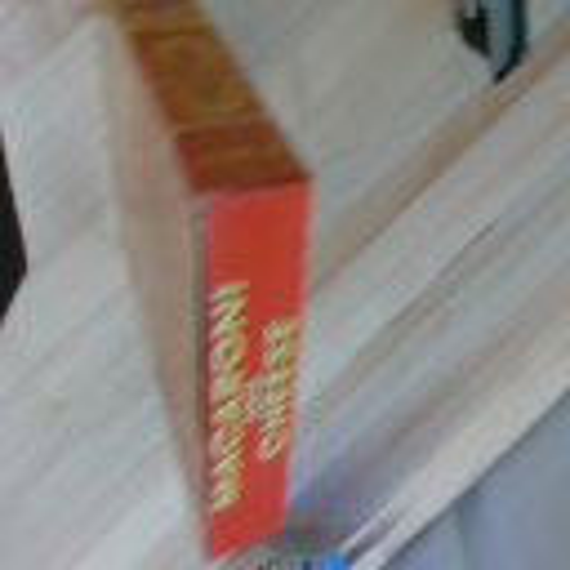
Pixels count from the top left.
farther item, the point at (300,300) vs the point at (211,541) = The point at (211,541).
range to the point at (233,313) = 17.3 centimetres.
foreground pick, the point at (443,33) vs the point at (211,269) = The point at (211,269).
